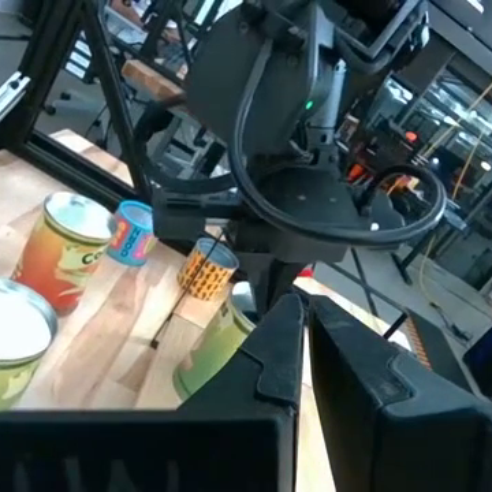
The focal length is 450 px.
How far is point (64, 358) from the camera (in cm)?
38.7
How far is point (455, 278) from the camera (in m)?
4.534
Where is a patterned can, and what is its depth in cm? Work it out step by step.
Position in the image: (133, 241)
Opposite edges: (128, 265), (140, 203)
Span in the image = √((140 - 128)² + (265 - 203)²) = 63 px
Physical span ≈ 8.1 cm
Distance = focal length · physical span / span in the image = 450 · 8.1 / 63 = 57.9 cm
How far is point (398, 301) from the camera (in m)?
3.774
